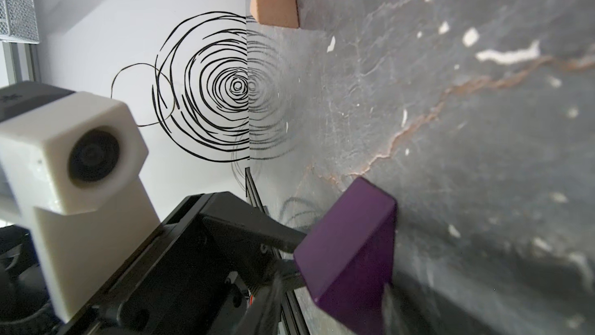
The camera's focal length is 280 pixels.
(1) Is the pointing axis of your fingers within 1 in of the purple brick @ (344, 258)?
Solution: yes
